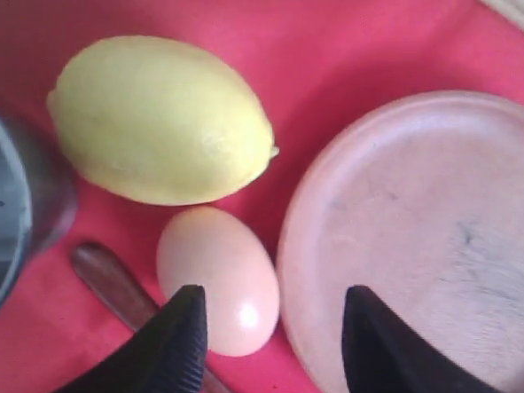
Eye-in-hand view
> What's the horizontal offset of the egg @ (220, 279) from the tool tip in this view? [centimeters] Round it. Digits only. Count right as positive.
-2
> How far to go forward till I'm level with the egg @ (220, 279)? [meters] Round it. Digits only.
0.03
